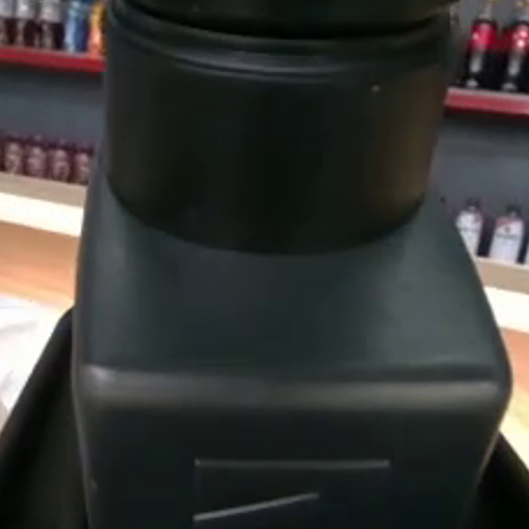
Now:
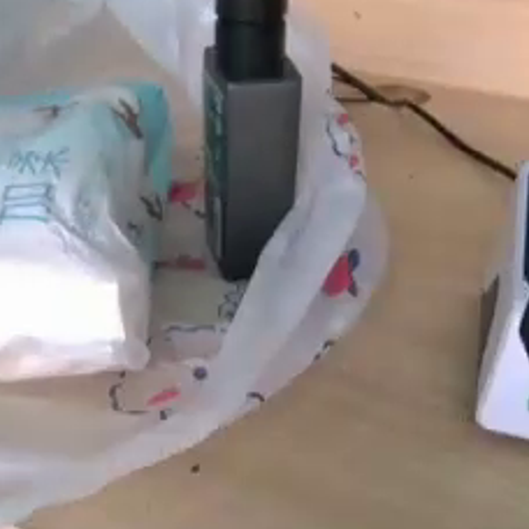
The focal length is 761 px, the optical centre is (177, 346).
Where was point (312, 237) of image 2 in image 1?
out of view
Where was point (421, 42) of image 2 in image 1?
hidden
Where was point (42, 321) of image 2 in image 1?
out of view
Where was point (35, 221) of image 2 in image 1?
out of view
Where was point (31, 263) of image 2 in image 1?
out of view
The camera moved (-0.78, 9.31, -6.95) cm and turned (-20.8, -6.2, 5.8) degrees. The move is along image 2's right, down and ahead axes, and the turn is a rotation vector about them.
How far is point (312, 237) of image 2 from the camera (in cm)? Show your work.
Match in image 1: out of view, so can't triangulate
Depth ≈ 32.3 cm
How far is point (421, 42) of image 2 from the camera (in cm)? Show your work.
Match in image 1: hidden, so can't triangulate
Depth ≈ 56.5 cm
